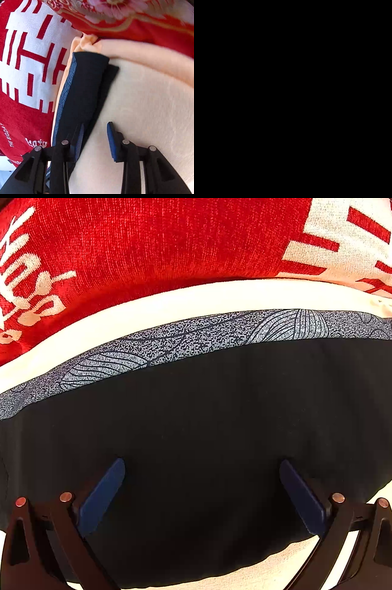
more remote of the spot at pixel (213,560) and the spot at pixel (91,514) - the spot at pixel (213,560)
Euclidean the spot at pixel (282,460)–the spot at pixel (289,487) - 2.1 cm
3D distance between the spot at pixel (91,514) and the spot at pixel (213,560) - 8.9 cm
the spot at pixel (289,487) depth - 9.0 cm
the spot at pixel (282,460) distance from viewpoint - 10.7 cm
